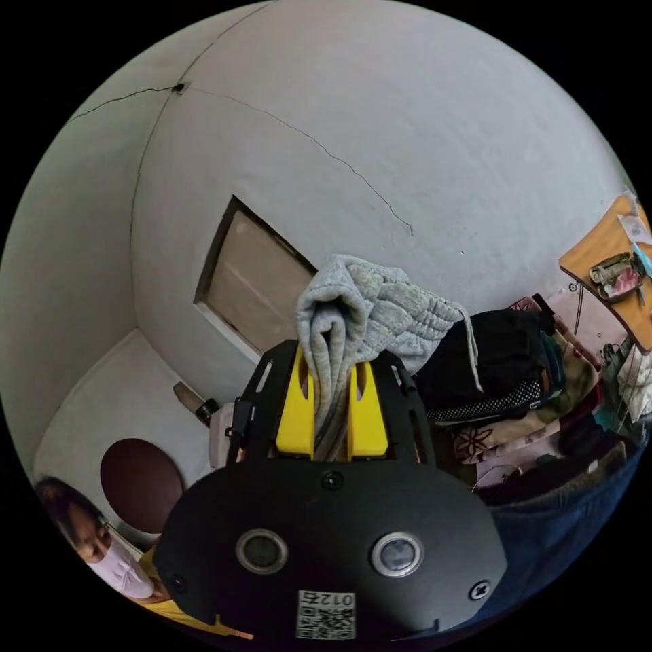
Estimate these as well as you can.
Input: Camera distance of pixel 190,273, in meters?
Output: Estimated at 1.110 m.
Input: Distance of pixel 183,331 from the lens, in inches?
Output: Looks like 59.6 in.
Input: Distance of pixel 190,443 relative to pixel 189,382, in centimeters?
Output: About 82.0 cm, straight-line.
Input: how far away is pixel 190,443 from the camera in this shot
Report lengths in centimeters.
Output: That's 185.4 cm.
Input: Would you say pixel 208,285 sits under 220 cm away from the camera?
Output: Yes.
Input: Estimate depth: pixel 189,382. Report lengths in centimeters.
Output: The camera is 208.0 cm from pixel 189,382.
